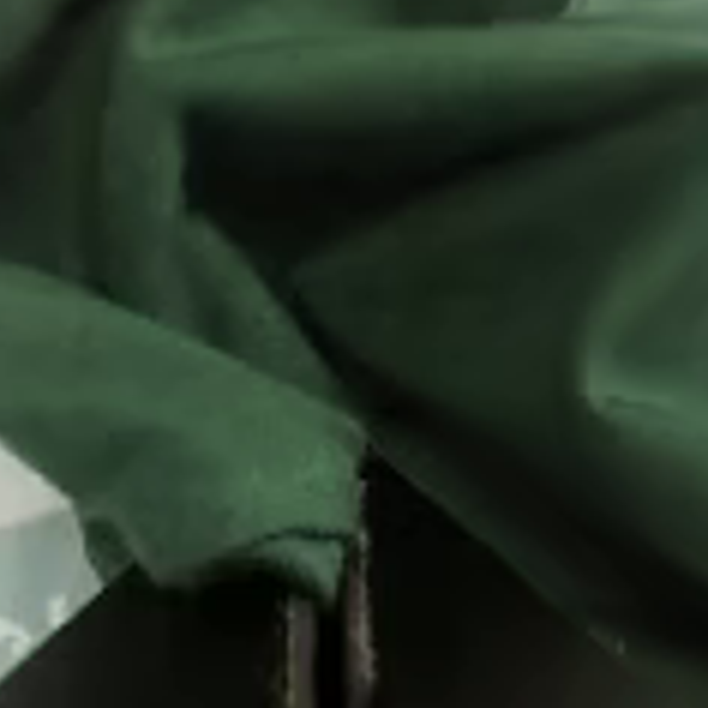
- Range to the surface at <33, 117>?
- 14.5 cm or so.
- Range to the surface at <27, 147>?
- 14.5 cm or so.
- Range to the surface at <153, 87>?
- 14.4 cm or so.
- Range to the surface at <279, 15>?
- 15.3 cm or so.
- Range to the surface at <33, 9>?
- 13.9 cm or so.
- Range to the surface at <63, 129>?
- 14.5 cm or so.
